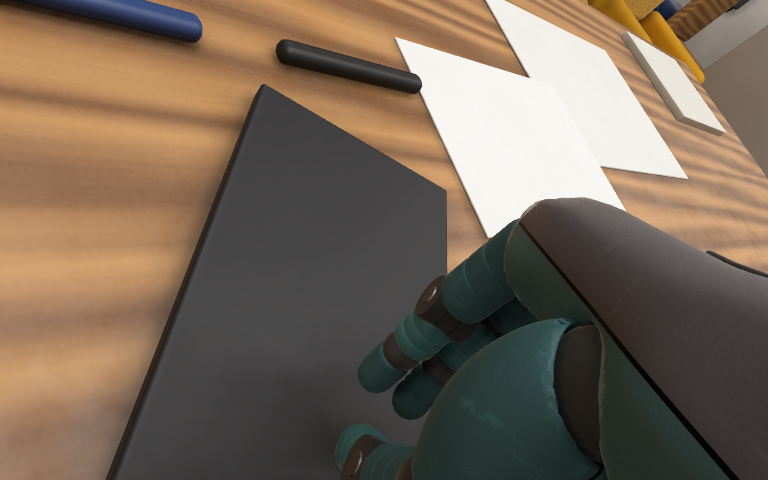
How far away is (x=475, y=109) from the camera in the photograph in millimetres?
452

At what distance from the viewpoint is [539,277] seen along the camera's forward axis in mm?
103

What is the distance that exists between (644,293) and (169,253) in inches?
7.66

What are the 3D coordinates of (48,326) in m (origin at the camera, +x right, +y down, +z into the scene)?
(-0.119, 0.031, 0.176)

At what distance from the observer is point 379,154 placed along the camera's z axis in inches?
12.47

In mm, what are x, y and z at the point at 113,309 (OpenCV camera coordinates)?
(-105, 27, 192)

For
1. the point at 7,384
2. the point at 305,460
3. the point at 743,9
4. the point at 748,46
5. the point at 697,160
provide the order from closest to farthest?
the point at 7,384 < the point at 305,460 < the point at 697,160 < the point at 748,46 < the point at 743,9

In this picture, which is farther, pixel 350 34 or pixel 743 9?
pixel 743 9

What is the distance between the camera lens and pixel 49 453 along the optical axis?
159 mm

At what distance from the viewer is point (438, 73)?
0.445 m

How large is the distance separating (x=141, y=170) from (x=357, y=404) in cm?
14.5

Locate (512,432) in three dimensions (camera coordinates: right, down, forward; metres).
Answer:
(0.021, 0.031, 0.079)

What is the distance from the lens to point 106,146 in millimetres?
223

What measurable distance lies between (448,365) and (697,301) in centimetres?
11.3

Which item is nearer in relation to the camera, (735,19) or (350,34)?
(350,34)

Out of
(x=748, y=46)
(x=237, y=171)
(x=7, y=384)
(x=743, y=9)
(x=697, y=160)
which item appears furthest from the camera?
(x=743, y=9)

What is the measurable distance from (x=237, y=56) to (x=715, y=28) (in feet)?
15.789

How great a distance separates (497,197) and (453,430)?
1.079 ft

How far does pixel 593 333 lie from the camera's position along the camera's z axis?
0.080 m

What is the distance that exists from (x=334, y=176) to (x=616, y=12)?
2564 mm

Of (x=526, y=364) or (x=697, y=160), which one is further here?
(x=697, y=160)

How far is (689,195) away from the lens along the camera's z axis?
2.463 feet

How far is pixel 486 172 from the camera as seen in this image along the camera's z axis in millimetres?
409
